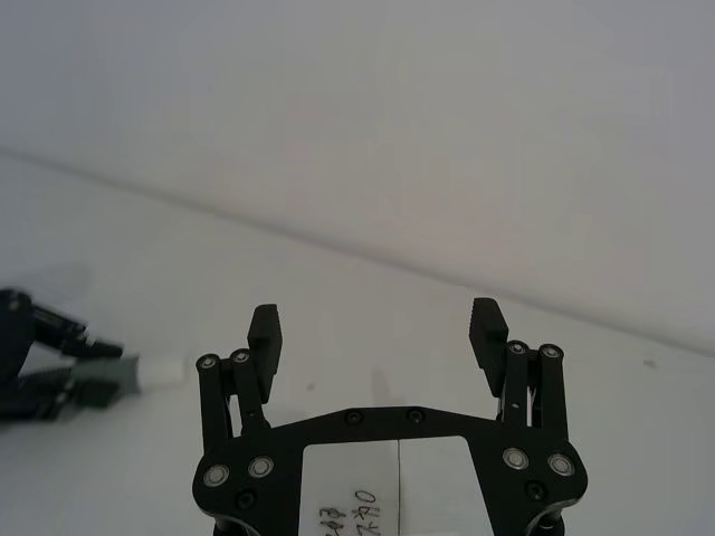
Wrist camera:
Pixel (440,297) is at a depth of 40.2 cm.
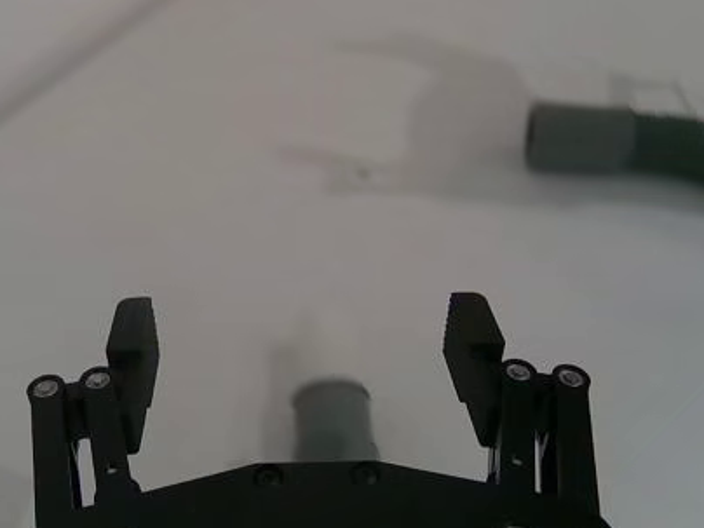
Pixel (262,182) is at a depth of 28.0 cm.
